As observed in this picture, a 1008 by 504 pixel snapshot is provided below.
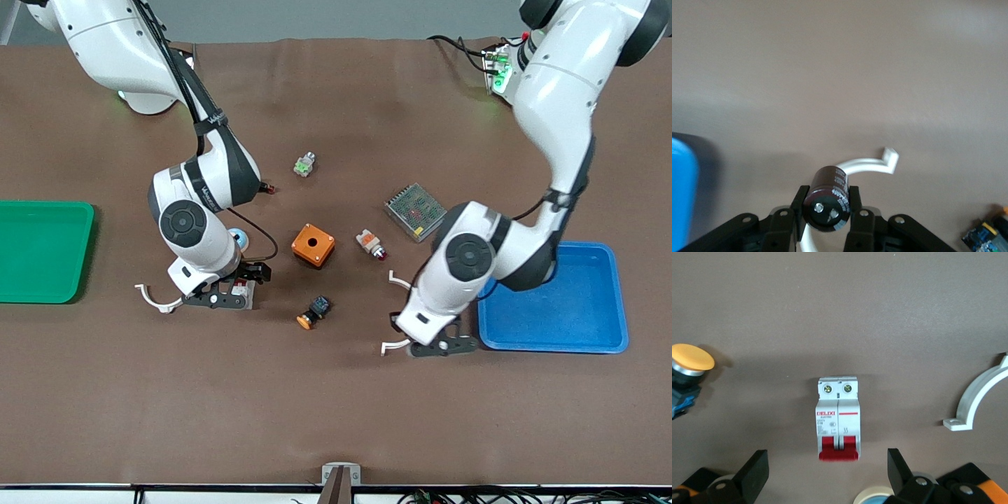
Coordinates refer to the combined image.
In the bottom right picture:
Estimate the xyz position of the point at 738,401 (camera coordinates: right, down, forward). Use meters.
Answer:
(-0.115, 0.025, 0.228)

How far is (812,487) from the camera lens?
9.64 inches

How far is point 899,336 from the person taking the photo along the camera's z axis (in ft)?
0.694

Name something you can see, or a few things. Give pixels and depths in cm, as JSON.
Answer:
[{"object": "circuit breaker", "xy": [838, 419], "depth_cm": 16.2}]

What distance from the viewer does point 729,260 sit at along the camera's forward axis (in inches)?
7.96

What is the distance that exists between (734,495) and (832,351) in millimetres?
153

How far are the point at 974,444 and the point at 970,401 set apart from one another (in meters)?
0.062

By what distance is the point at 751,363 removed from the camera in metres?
0.220

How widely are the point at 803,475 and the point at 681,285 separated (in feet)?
0.806

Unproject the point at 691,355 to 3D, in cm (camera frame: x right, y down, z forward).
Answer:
(-14.6, -2.3, 19.6)

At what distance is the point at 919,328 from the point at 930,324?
13mm

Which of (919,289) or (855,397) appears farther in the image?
(919,289)

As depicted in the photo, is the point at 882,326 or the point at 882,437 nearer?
the point at 882,326

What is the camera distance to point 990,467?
23.5cm

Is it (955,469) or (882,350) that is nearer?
(882,350)

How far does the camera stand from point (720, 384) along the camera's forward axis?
22.5cm

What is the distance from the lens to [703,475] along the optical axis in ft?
0.770

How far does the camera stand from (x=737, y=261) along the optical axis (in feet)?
0.663
